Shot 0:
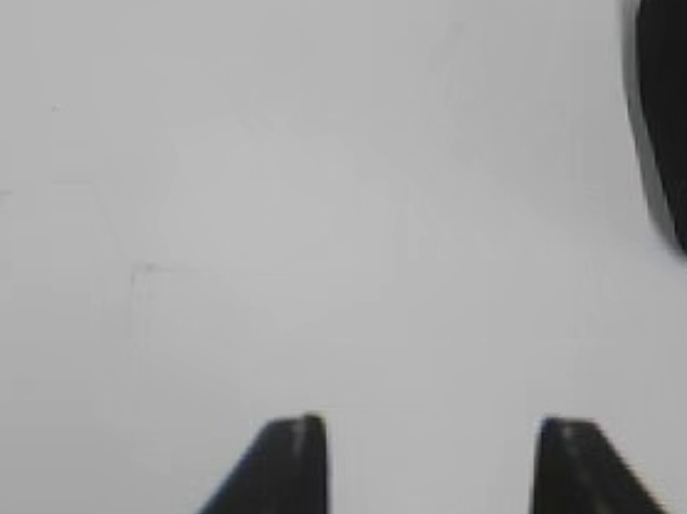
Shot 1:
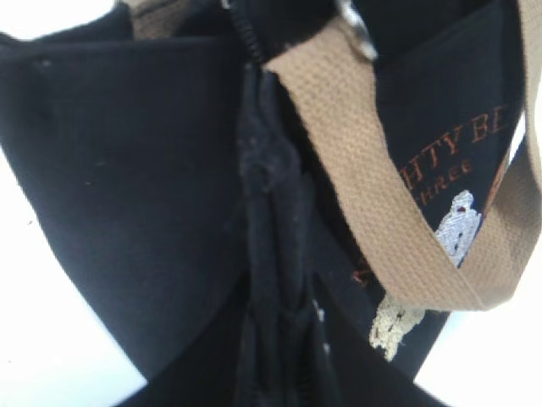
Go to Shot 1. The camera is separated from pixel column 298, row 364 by 9 centimetres.
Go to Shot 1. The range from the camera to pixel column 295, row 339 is 9 centimetres.
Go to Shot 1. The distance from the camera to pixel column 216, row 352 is 8 centimetres.
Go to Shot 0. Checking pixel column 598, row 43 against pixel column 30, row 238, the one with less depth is pixel column 30, row 238.
